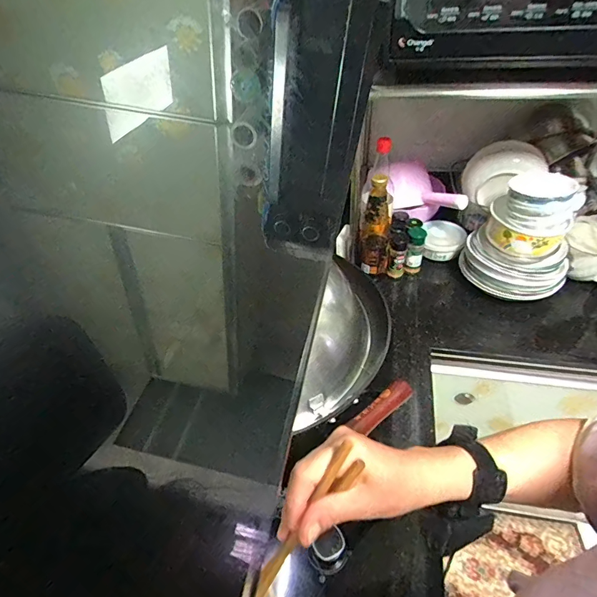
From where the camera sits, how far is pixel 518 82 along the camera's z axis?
0.657 metres

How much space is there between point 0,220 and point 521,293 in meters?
1.312

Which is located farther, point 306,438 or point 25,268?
point 25,268

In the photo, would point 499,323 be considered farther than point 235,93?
Yes

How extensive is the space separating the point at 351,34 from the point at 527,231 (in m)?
0.475

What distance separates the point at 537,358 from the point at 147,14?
0.966m

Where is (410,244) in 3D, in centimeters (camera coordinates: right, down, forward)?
(25.3, -12.2, 90.0)

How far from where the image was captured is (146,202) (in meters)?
1.043

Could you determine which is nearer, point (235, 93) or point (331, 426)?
point (331, 426)

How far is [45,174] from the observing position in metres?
1.014

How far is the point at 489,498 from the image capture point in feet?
1.103

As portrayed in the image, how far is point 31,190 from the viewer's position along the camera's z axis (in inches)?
41.11

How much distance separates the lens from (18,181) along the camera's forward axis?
3.362 ft

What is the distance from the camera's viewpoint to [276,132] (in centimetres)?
72.7

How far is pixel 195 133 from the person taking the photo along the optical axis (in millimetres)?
863

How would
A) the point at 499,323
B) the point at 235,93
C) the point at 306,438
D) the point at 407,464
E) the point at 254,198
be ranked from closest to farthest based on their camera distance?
the point at 407,464
the point at 306,438
the point at 235,93
the point at 499,323
the point at 254,198

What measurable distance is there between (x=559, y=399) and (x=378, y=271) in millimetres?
465

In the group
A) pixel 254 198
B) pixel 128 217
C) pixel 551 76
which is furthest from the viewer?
pixel 128 217

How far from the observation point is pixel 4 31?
80.1 centimetres

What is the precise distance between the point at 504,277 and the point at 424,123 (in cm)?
59.5

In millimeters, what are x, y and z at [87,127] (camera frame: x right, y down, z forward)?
(-489, -396, 924)

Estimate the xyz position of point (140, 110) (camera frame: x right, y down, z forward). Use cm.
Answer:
(-34.5, -41.2, 87.2)

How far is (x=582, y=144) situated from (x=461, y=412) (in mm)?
679
